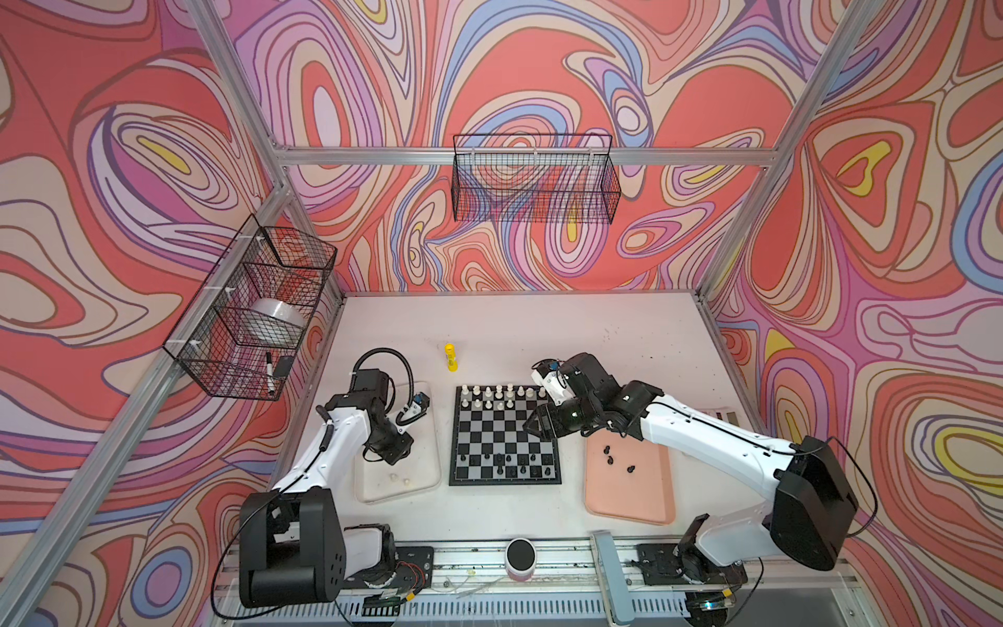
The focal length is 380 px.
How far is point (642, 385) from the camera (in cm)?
61.0
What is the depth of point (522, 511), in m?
0.839
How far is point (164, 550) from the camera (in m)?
0.629
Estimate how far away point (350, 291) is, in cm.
126.3
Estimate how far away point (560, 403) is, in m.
0.734
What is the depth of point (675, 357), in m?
1.088
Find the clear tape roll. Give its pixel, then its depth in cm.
(283, 314), 72.9 cm
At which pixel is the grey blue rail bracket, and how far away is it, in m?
(611, 579), 0.691 m
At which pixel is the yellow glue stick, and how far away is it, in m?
(452, 364), 1.027 m
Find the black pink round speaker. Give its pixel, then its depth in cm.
(520, 555), 71.8 cm
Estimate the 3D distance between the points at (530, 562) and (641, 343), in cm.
67.4
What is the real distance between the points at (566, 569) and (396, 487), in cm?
39.4
